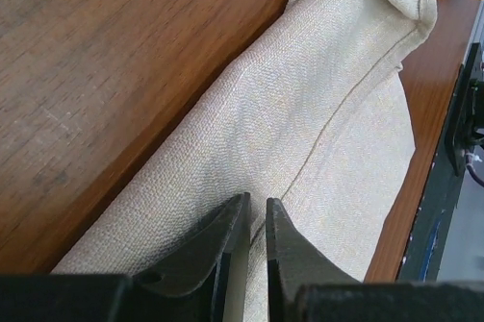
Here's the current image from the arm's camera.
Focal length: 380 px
Projected onto the approach axis, the distance from the fingertips to the cloth at [302, 124] comes to 4.0cm.
The lateral shift required before the jaws line up with the cloth at [302, 124] is 2.0cm right.
